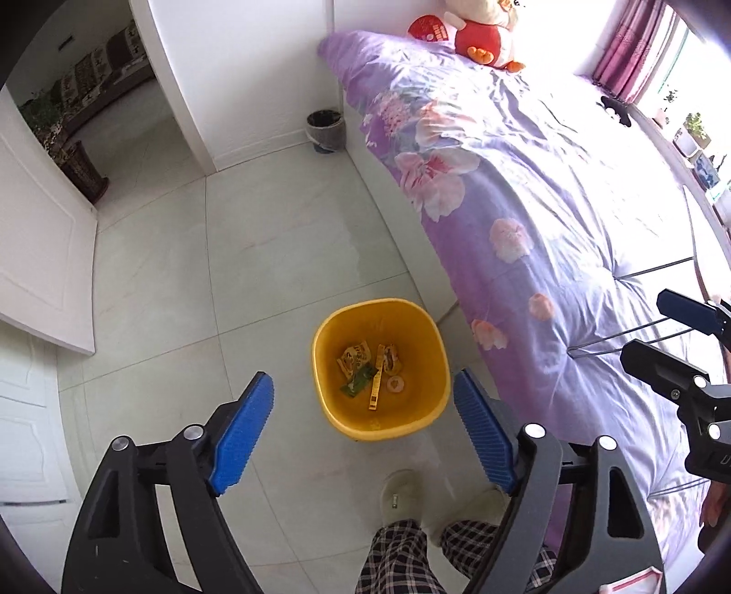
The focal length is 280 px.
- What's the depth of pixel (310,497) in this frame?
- Looks like 66.0 cm.
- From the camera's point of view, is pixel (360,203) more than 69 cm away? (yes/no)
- Yes
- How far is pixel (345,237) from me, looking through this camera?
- Estimated at 96.7 cm.
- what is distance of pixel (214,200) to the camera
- Approximately 102.1 cm.
